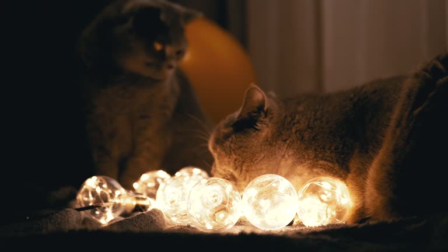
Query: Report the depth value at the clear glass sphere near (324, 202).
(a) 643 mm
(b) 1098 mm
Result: a
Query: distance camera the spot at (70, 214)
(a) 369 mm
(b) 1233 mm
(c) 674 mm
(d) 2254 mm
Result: c
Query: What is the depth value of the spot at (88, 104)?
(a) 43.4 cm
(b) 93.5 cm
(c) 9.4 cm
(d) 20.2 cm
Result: b
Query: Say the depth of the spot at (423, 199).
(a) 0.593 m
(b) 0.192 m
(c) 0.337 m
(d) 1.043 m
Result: a
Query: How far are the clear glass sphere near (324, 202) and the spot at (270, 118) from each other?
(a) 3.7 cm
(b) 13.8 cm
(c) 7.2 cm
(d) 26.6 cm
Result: b
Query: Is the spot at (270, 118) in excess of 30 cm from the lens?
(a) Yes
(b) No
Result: a
